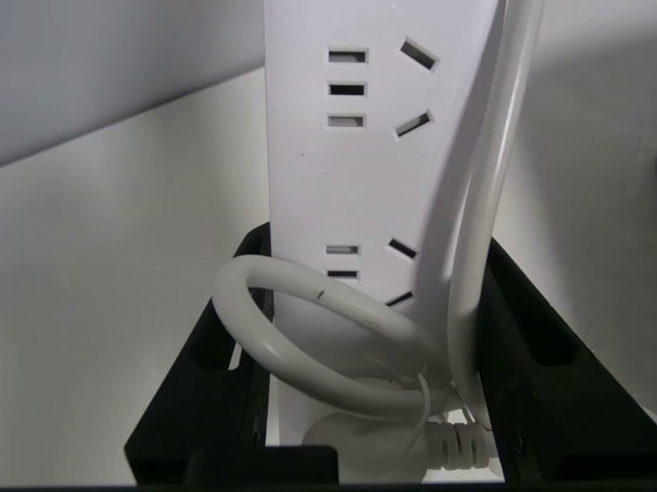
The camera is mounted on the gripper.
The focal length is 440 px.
> How much distance separates the camera from the spot at (634,102)?
That's 28.5 centimeters.
> Estimate how far from the lens the spot at (560,76) is.
It's roughly 29.2 centimeters from the lens.
> What is the depth value of the spot at (59,77)?
Somewhere near 26.2 centimeters.
> What is the Euclidean distance between the spot at (197,145) and the spot at (560,76)?
About 25.0 centimeters.
